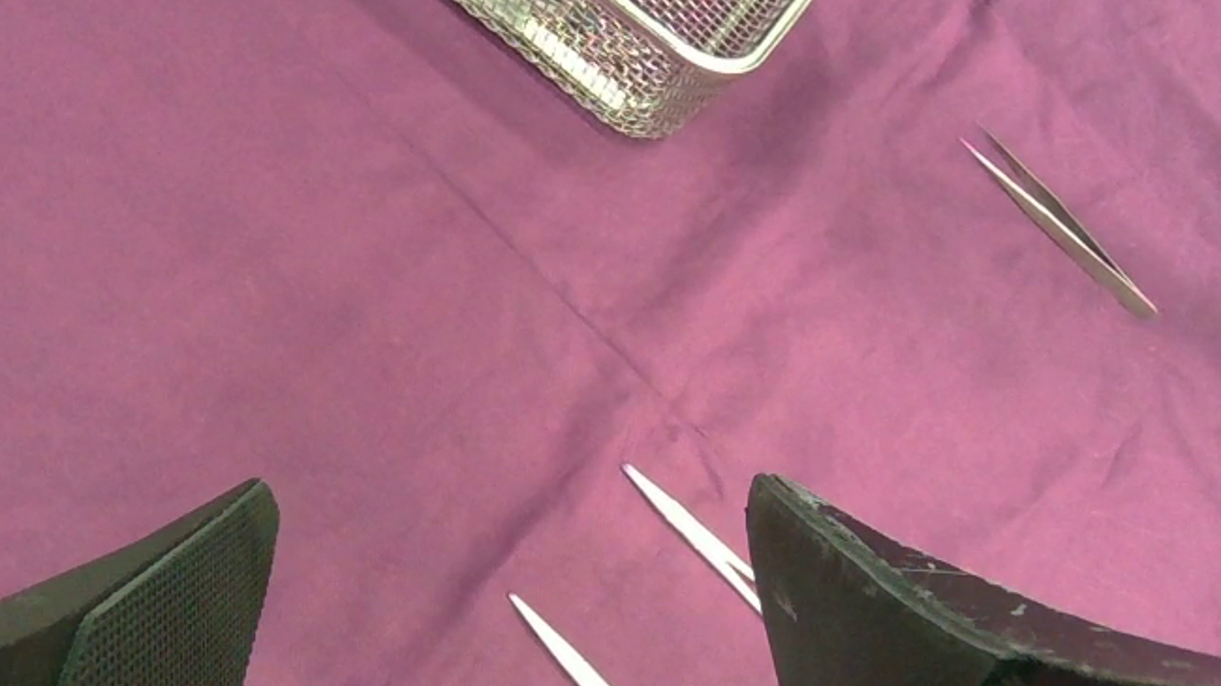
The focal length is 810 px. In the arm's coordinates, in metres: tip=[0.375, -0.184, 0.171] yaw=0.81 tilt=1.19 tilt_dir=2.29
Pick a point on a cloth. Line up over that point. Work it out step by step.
Cloth: pixel (173, 230)
Where the gripper would land: (415, 570)
Offset right in the picture ≈ -0.095 m
Offset up in the picture ≈ 0.118 m
Picture right, in the arm's axes = (cos(yaw), sin(yaw)) = (cos(0.81), sin(0.81)) = (0.689, 0.724)
Picture up, in the arm's axes = (-sin(yaw), cos(yaw)) = (-0.724, 0.689)
Move = offset right × picture right + offset up × picture up = -0.095 × (0.689, 0.724) + 0.118 × (-0.724, 0.689) = (-0.151, 0.013) m
New position = tip + move = (0.375, -0.184) + (-0.151, 0.013) = (0.224, -0.171) m
Distance to move = √((-0.151)² + 0.013²) = 0.152 m
Lined up before the move (within 0.02 m)? 0.152 ≥ 0.02, so no
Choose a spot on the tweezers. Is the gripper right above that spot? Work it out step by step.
Tweezers: pixel (1026, 188)
Where the gripper would land: (415, 570)
Offset right in the picture ≈ 0.310 m
Offset up in the picture ≈ 0.201 m
Picture right, in the arm's axes = (cos(yaw), sin(yaw)) = (cos(0.81), sin(0.81)) = (0.689, 0.724)
Picture up, in the arm's axes = (-sin(yaw), cos(yaw)) = (-0.724, 0.689)
Move = offset right × picture right + offset up × picture up = 0.310 × (0.689, 0.724) + 0.201 × (-0.724, 0.689) = (0.068, 0.363) m
New position = tip + move = (0.375, -0.184) + (0.068, 0.363) = (0.443, 0.179) m
Distance to move = √(0.068² + 0.363²) = 0.369 m
Lined up (within 0.02 m)? 0.369 ≥ 0.02, so no
